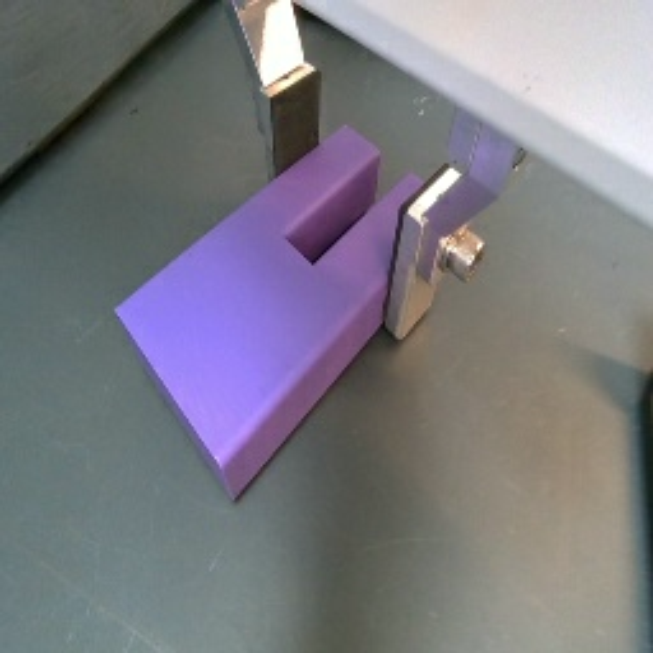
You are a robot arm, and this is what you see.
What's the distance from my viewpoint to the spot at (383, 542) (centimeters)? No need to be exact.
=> roughly 11 centimeters
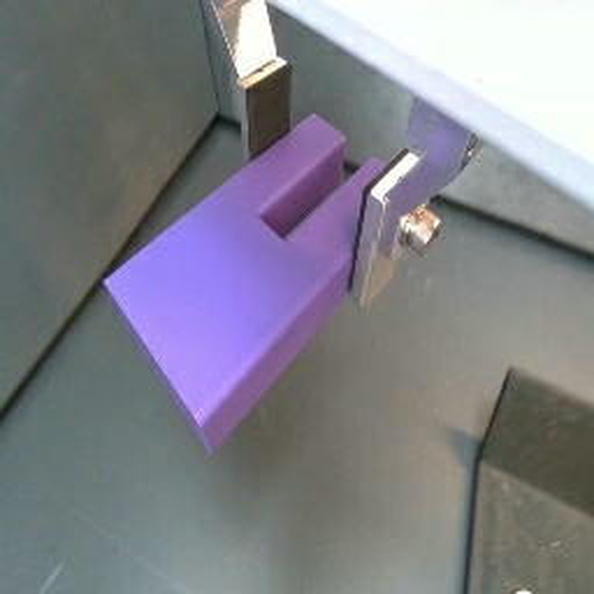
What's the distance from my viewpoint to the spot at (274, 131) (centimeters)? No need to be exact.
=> roughly 16 centimeters
